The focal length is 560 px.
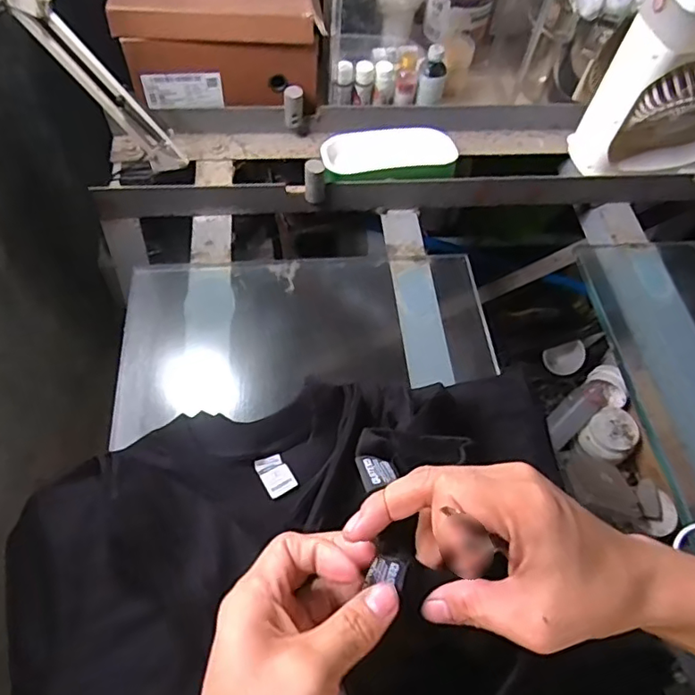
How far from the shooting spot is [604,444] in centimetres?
127.8

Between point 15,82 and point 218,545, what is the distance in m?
1.173

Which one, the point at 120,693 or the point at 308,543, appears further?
the point at 120,693

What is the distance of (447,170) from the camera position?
0.741 metres

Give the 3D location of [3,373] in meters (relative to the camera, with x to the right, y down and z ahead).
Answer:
(-0.677, 0.052, 1.105)

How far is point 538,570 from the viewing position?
0.258 meters

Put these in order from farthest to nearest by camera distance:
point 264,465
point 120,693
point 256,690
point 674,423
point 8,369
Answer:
point 8,369 > point 674,423 > point 264,465 > point 120,693 > point 256,690

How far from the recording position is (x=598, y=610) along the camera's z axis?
256 mm

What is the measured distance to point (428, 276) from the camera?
0.696 metres

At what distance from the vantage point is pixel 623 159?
796mm

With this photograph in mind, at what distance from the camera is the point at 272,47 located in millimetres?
738

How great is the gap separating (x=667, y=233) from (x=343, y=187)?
103.8 centimetres

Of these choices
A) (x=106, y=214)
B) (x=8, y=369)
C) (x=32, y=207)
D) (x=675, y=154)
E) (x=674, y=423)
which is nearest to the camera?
(x=674, y=423)

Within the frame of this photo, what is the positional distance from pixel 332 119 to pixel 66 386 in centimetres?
92.3

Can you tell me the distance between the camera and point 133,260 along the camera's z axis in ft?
2.486

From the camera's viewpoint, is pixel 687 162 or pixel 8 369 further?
pixel 8 369

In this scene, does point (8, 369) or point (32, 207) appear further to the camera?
point (32, 207)

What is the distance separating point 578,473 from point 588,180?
0.669m

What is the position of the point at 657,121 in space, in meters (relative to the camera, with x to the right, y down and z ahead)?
(0.410, -0.300, 0.745)

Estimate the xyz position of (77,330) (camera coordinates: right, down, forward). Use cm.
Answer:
(-66.5, -4.1, 138.3)

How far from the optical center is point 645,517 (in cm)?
113.3

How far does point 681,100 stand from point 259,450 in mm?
678

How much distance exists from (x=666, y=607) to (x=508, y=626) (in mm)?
79
